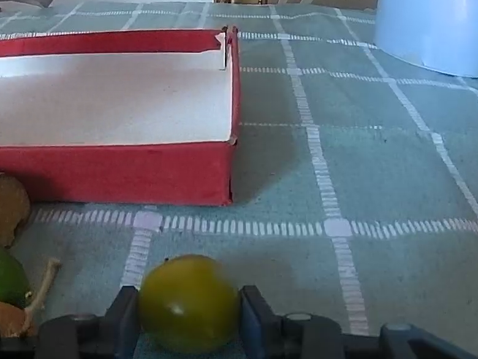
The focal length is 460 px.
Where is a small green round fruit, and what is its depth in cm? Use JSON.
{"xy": [187, 302], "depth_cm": 12.6}
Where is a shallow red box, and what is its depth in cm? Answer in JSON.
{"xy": [125, 114], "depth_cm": 30.6}
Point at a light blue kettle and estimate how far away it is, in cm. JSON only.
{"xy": [445, 15], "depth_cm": 38.1}
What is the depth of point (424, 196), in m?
0.23
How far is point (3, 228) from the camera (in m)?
0.20
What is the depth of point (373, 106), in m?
0.33
